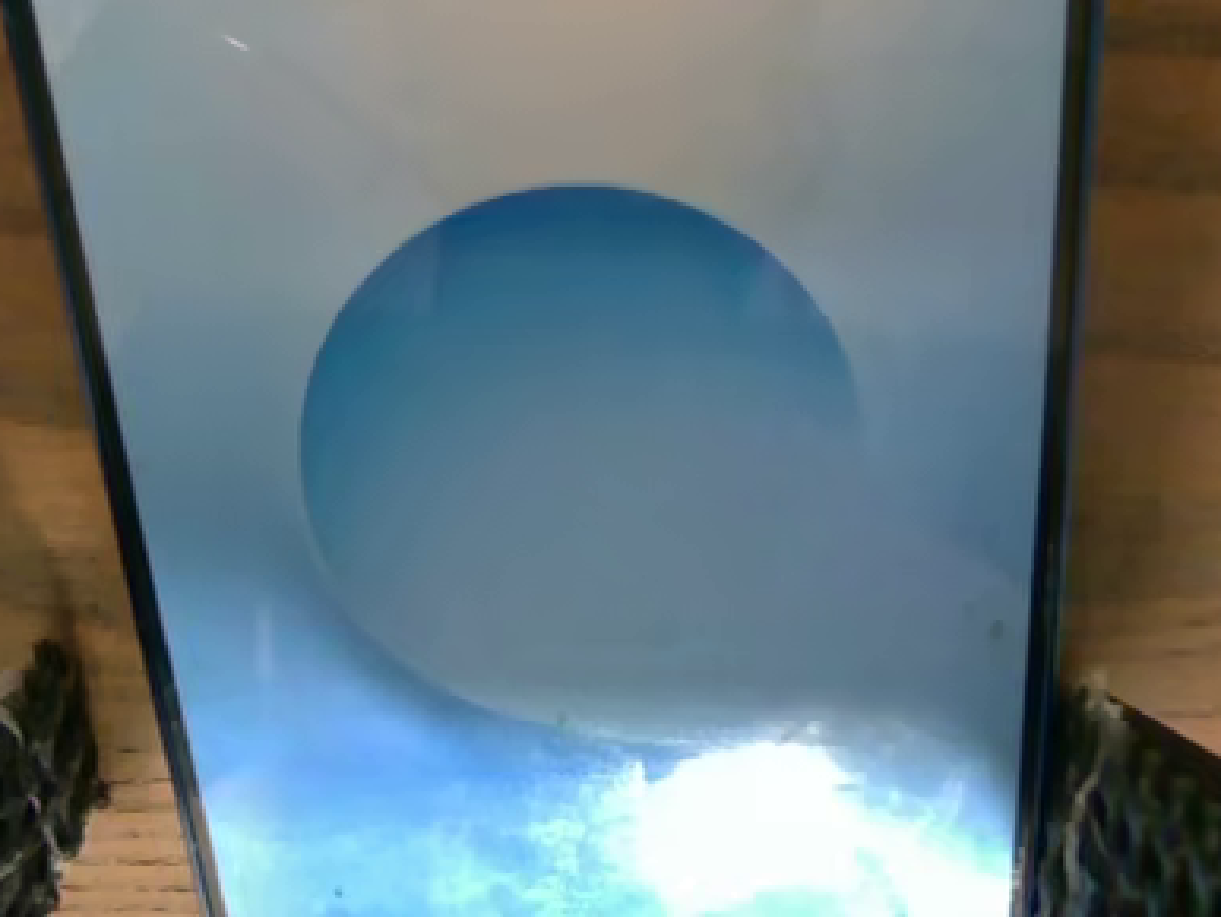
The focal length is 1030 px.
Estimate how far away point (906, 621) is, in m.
0.09
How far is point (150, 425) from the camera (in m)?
0.09
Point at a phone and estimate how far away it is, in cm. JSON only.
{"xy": [558, 109], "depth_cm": 7.6}
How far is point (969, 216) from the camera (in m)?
0.08
